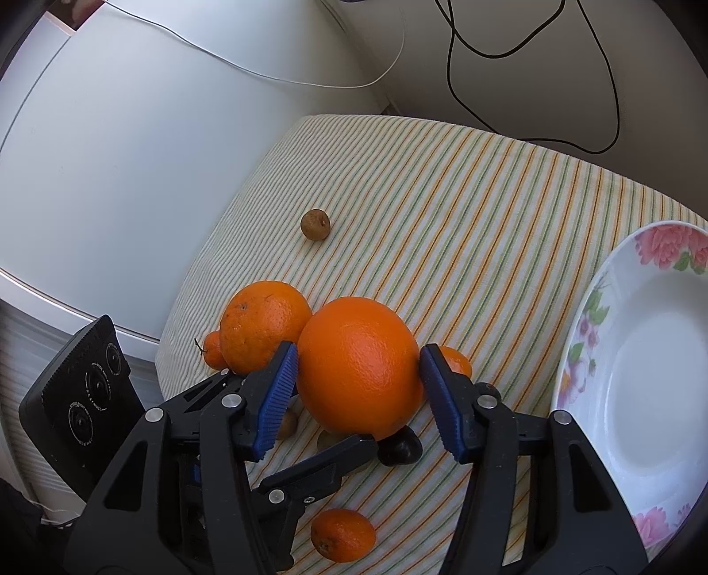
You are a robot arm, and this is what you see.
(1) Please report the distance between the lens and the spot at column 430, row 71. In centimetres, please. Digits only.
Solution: 32.5
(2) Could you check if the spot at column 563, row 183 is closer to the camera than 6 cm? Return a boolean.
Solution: false
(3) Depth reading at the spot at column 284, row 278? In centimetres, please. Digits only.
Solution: 23.8
